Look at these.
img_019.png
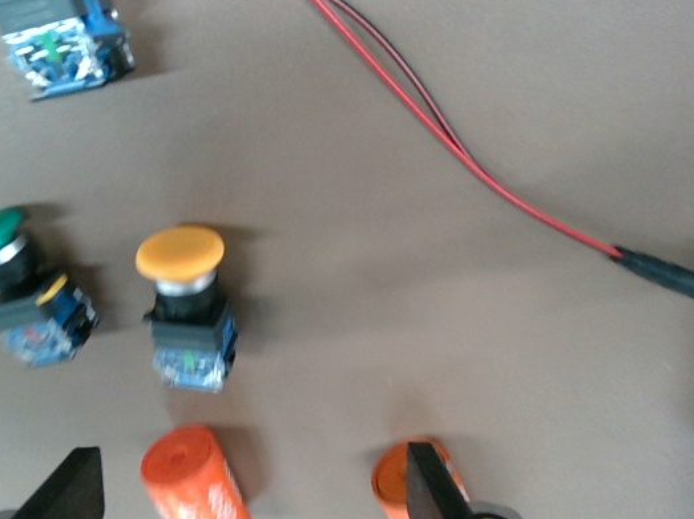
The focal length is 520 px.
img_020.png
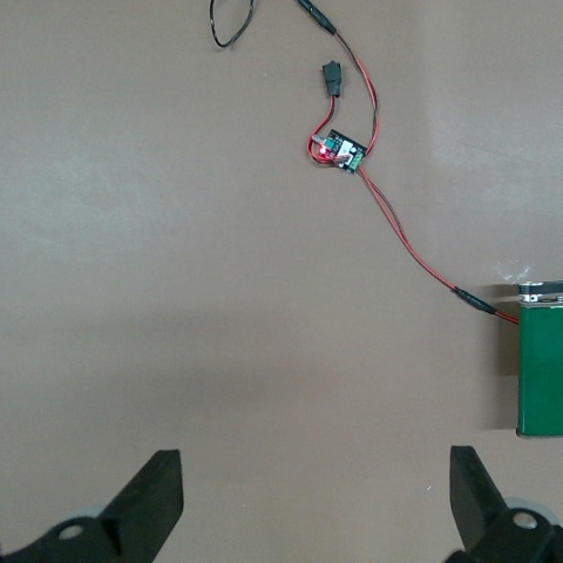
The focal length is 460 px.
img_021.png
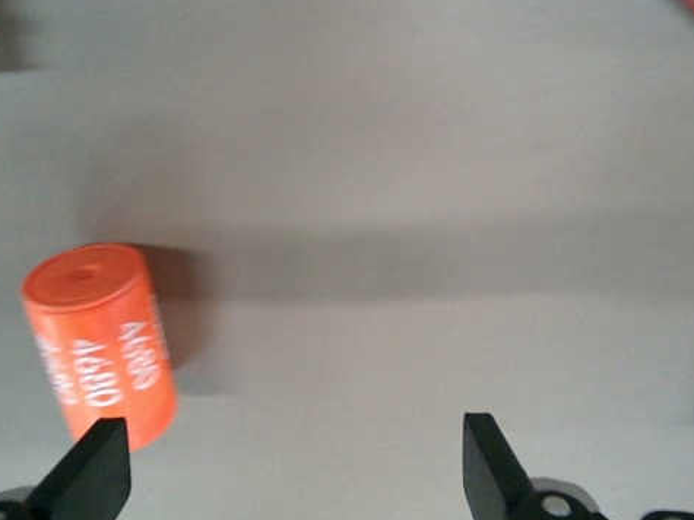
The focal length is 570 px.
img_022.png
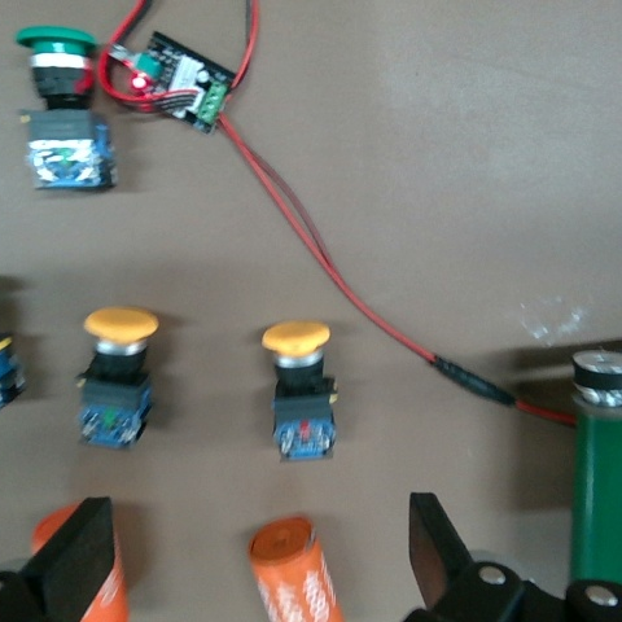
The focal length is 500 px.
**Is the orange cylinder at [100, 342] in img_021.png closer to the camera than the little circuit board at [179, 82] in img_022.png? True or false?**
true

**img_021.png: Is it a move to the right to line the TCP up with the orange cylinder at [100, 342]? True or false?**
false

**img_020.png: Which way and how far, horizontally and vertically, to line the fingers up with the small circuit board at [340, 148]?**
right: 2 mm; up: 193 mm

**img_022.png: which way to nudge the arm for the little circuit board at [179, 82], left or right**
left

